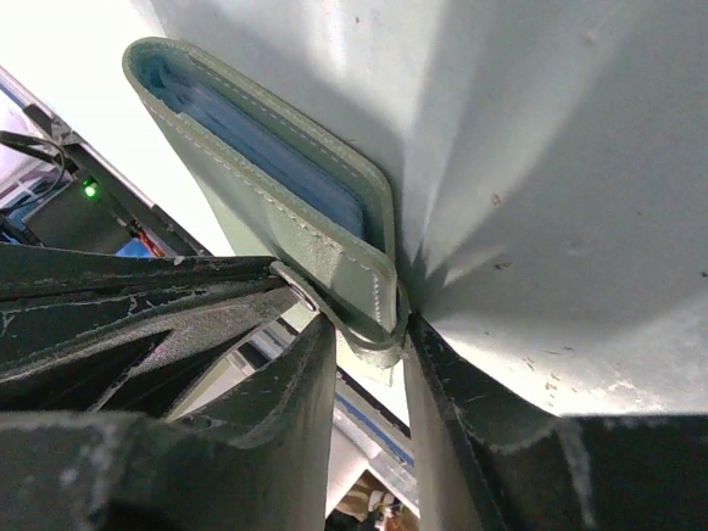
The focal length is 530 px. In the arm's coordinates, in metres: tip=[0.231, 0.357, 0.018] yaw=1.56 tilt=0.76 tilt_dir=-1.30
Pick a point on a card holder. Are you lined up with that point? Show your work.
Card holder: pixel (297, 194)
Spot straight below the gripper: (386, 304)
Offset right in the image ≈ -0.015 m
Offset up in the image ≈ 0.053 m
Image right, in the arm's axes = (cos(yaw), sin(yaw)) = (cos(1.56), sin(1.56)) = (0.011, 1.000)
Image up, in the arm's axes = (-sin(yaw), cos(yaw)) = (-1.000, 0.011)
Move = offset right × image right + offset up × image up = -0.015 × (0.011, 1.000) + 0.053 × (-1.000, 0.011) = (-0.053, -0.014) m
New position = tip + move = (0.231, 0.357) + (-0.053, -0.014) = (0.178, 0.343) m
Length of the move = √((-0.053)² + (-0.014)²) = 0.055 m
Lined up (within 0.02 m)? 0.055 ≥ 0.02, so no
